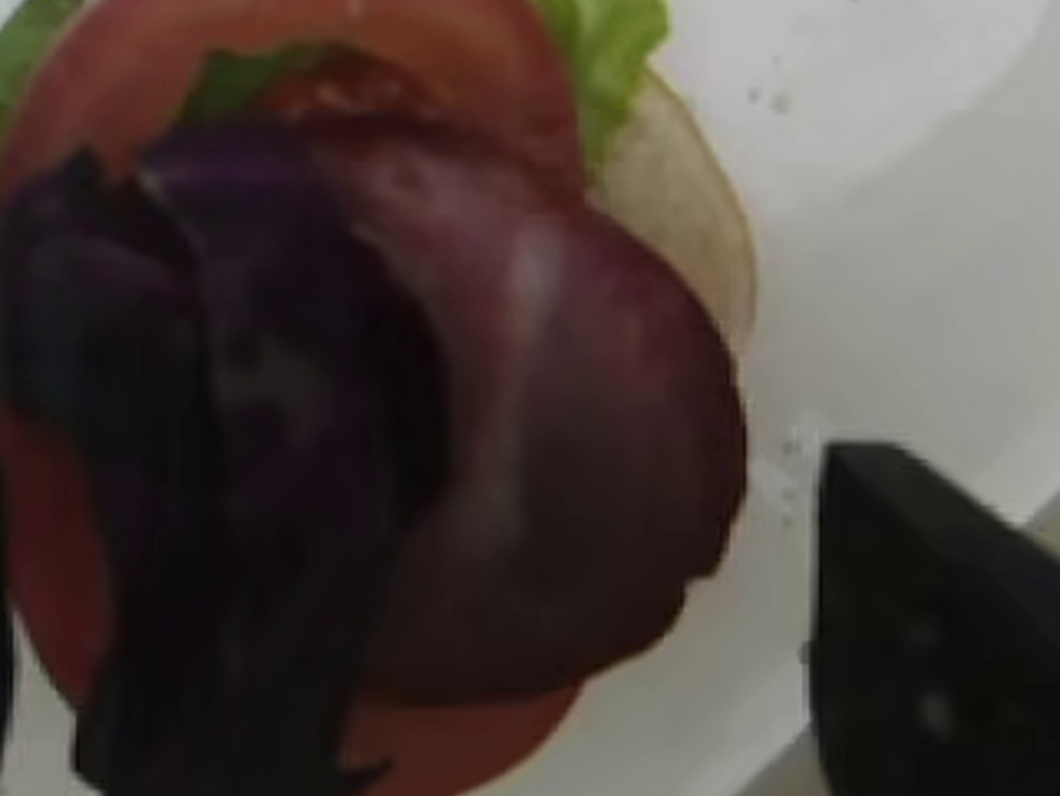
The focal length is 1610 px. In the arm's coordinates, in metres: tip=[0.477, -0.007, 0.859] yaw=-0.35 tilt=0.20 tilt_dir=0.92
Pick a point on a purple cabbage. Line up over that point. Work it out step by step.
Purple cabbage: pixel (338, 431)
Where the gripper would land: (401, 484)
Error right in the image ≈ -0.005 m
Error up in the image ≈ 0.006 m
Image right, in the arm's axes = (cos(yaw), sin(yaw)) = (cos(-0.35), sin(-0.35)) = (0.939, -0.343)
Image up, in the arm's axes = (-sin(yaw), cos(yaw)) = (0.343, 0.939)
Move = error right · image right + error up · image up = -0.005 · (0.939, -0.343) + 0.006 · (0.343, 0.939) = (-0.003, 0.007) m
New position = tip + move = (0.477, -0.007) + (-0.003, 0.007) = (0.474, 0.000) m
Distance to move = √((-0.003)² + 0.007²) = 0.008 m
Lined up to begin with (within 0.02 m)? 0.008 < 0.02, so yes
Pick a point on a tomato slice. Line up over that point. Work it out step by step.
Tomato slice: pixel (279, 31)
Where the gripper would land: (401, 484)
Error right in the image ≈ -0.010 m
Error up in the image ≈ 0.037 m
Image right, in the arm's axes = (cos(yaw), sin(yaw)) = (cos(-0.35), sin(-0.35)) = (0.939, -0.343)
Image up, in the arm's axes = (-sin(yaw), cos(yaw)) = (0.343, 0.939)
Move = error right · image right + error up · image up = -0.010 · (0.939, -0.343) + 0.037 · (0.343, 0.939) = (0.003, 0.038) m
New position = tip + move = (0.477, -0.007) + (0.003, 0.038) = (0.480, 0.031) m
Distance to move = √(0.003² + 0.038²) = 0.038 m
Lined up to begin with (within 0.02 m)? 0.038 ≥ 0.02, so no
